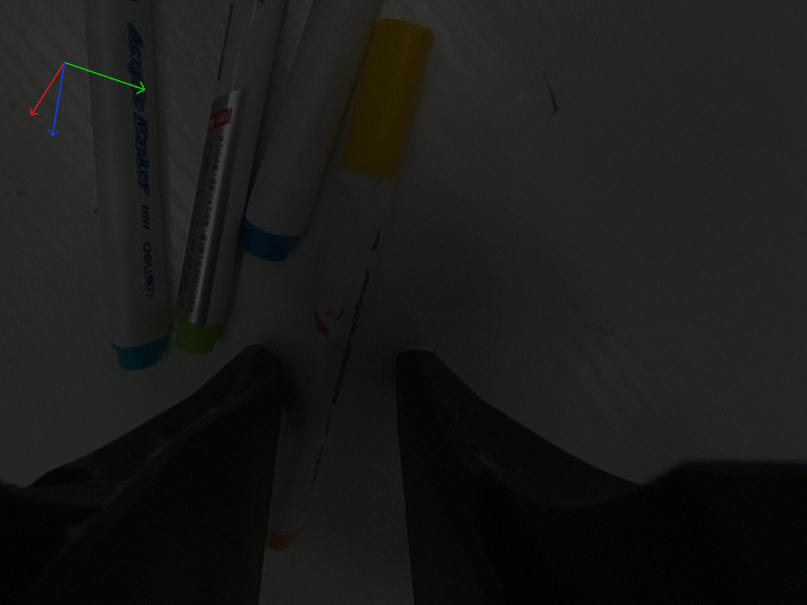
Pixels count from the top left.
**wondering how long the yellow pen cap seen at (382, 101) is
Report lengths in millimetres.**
30 mm.

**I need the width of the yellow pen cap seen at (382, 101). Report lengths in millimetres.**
12 mm.

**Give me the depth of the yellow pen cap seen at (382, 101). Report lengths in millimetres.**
128 mm.

